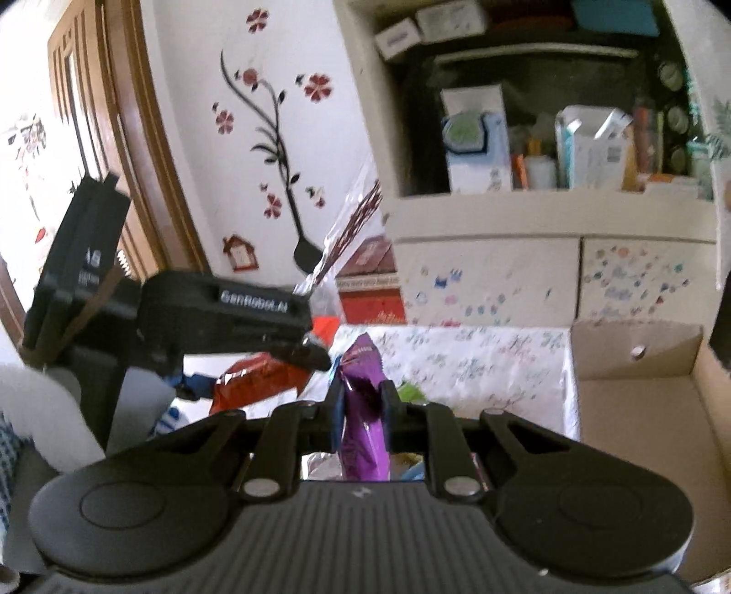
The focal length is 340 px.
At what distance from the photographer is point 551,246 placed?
0.379 meters

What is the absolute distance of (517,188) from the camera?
1.247 feet

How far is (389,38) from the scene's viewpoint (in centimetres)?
38.5

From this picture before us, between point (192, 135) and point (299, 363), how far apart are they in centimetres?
123.6

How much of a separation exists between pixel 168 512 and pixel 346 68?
99.5 centimetres

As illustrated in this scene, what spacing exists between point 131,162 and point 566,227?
1417 mm

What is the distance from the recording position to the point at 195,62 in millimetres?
863

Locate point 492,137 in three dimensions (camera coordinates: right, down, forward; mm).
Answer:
(159, -209, 362)

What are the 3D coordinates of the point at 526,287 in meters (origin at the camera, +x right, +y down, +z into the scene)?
(0.220, -0.027, 0.421)

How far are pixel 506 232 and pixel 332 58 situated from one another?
74.4cm

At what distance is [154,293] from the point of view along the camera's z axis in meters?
0.120

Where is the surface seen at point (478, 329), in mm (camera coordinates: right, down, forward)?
(166, 31, 471)

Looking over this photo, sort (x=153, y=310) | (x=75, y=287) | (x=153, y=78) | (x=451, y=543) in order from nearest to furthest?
1. (x=451, y=543)
2. (x=75, y=287)
3. (x=153, y=310)
4. (x=153, y=78)

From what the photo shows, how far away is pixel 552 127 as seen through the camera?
371 mm

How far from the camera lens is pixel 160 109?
3.155ft

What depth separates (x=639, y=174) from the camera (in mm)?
306

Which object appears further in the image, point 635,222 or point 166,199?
point 166,199

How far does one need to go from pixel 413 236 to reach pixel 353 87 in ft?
2.002

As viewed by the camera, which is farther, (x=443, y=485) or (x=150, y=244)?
(x=150, y=244)

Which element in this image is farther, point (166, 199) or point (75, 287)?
point (166, 199)

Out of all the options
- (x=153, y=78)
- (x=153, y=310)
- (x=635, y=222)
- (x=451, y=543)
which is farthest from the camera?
(x=153, y=78)

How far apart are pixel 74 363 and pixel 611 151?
0.486 metres

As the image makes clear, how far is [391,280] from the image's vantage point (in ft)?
2.323
